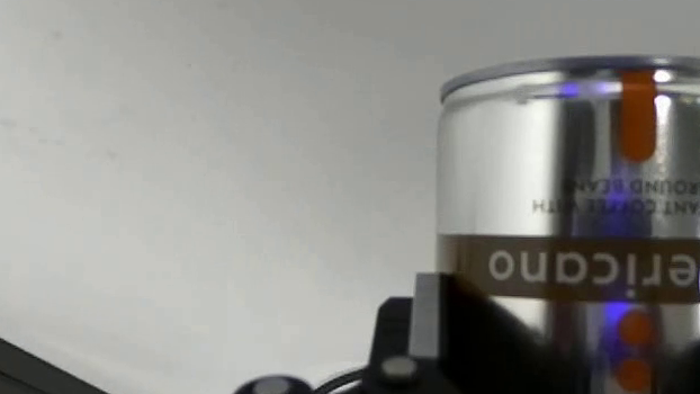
Query: Who is nearer to the camera, the spot at pixel (224, 383) or the spot at pixel (151, 33)?
Result: The spot at pixel (151, 33).
Query: Quick one: depth of the spot at pixel (196, 104)?
Result: 0.329 m.
Query: Find the distance between the spot at pixel (665, 322) and the camera.
Result: 0.132 m.
Query: Which one's further back, the spot at pixel (523, 25) or the spot at pixel (434, 343)?
Result: The spot at pixel (523, 25).
